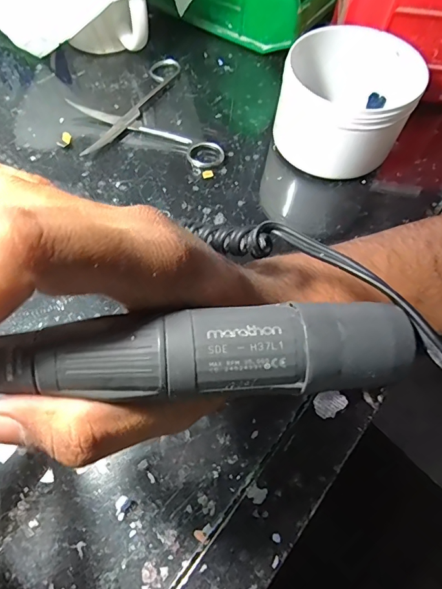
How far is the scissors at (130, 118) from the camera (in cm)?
33.4
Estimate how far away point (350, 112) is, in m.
0.266
